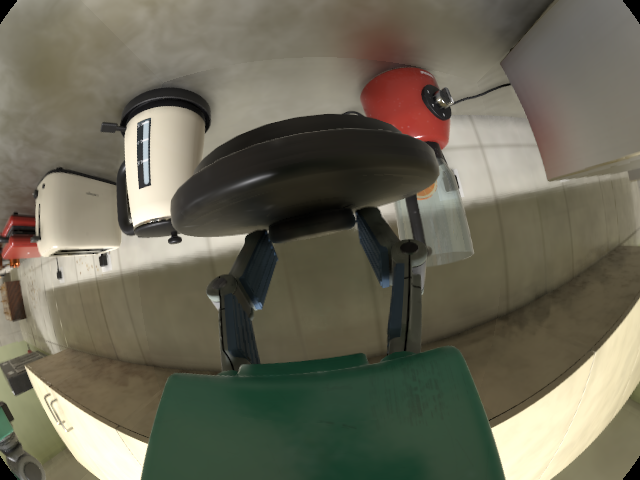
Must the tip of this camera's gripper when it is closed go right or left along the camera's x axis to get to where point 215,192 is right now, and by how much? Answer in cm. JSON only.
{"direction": "left", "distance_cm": 2.8}

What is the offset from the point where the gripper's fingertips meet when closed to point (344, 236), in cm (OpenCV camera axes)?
(6.1, -1.1, 41.8)

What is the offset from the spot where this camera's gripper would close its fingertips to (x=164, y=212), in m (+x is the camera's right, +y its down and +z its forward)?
(-0.215, -0.041, 0.148)

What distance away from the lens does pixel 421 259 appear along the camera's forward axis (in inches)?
3.24

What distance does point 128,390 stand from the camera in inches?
15.99

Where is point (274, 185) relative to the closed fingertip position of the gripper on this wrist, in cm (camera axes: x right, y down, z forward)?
(-1.0, -1.8, -6.3)

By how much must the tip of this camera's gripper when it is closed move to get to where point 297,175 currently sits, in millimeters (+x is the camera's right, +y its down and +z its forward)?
(-3, -20, -66)

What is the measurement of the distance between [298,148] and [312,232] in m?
0.054

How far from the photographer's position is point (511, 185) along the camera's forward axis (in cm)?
51.3

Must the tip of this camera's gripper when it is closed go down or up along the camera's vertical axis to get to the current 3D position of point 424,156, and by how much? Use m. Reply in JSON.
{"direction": "up", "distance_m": 0.033}

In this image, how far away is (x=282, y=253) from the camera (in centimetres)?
55.4

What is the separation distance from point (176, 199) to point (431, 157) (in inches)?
3.85

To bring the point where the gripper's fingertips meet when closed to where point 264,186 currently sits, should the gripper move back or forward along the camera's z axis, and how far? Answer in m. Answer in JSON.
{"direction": "back", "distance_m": 0.064}

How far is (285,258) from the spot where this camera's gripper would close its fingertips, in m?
0.436

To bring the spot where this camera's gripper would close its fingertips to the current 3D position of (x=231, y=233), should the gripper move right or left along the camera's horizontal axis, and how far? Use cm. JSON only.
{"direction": "left", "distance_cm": 5.6}

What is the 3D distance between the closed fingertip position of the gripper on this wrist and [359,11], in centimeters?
31.4

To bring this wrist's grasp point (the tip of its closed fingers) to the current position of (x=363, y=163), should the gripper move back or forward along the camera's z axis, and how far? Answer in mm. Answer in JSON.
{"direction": "back", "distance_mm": 65}

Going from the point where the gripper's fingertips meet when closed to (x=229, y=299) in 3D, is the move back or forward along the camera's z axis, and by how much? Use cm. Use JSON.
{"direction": "back", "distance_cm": 4.0}

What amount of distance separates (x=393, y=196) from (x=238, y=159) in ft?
0.307

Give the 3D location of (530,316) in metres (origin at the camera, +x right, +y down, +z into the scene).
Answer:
(0.586, 0.213, 0.434)
